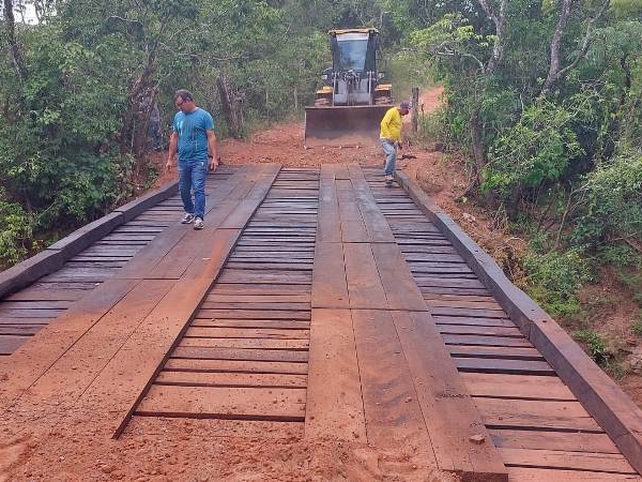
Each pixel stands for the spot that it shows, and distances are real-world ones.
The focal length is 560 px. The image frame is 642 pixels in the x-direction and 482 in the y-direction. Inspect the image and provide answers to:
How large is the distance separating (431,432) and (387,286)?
2.04 metres

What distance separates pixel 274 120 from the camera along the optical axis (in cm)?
1744

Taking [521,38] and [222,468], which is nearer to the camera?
[222,468]

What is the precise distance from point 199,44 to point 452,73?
507cm

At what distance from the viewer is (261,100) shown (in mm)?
17619

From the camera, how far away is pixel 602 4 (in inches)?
406

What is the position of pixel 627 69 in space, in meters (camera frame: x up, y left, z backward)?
(3.10, -5.54, -10.01)

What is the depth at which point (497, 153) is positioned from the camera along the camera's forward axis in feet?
33.8

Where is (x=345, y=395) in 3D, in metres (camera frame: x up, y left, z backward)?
(-0.82, -0.13, -2.96)

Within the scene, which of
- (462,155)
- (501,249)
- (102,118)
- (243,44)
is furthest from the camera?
(243,44)

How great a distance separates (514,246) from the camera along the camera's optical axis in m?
8.82

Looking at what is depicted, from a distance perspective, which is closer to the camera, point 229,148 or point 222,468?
point 222,468

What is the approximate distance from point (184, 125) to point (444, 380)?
445 cm

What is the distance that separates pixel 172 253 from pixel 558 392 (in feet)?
12.3

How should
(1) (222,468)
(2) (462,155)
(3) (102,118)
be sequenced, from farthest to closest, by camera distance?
(2) (462,155)
(3) (102,118)
(1) (222,468)

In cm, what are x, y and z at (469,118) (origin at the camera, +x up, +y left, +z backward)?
(237, -287, -1075)

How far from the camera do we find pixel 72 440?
8.53ft

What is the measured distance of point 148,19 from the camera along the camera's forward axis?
1058 centimetres

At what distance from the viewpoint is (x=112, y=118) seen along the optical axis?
385 inches

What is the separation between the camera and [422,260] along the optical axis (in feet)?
17.9

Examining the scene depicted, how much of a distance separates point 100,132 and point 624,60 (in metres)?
9.29

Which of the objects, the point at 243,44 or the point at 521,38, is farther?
the point at 243,44

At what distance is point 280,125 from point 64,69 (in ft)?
28.5
